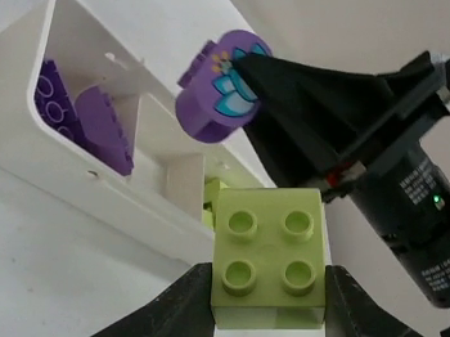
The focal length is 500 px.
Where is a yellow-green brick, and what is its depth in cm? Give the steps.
Location: (270, 238)
Edges: (268, 189), (268, 328)
Apparent size = 328 - 189 = 139 px
True size ~ 4.1 cm
Depth = focal length * true size / apparent size = 500 * 4.1 / 139 = 14.7 cm
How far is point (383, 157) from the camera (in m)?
0.291
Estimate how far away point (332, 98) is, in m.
0.292
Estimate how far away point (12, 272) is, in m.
0.283
